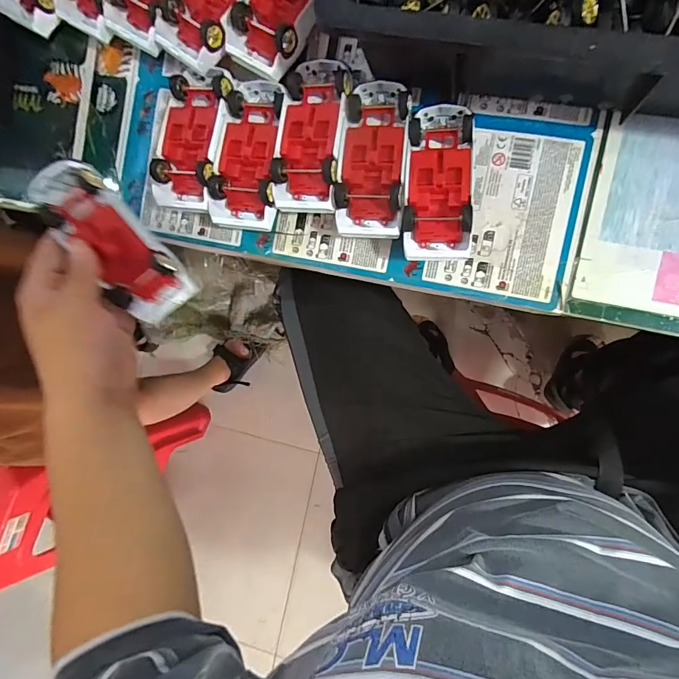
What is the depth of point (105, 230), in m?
0.306
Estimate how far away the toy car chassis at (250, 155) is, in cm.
34.3
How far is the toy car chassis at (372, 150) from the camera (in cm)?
32.8
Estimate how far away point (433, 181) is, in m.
0.304
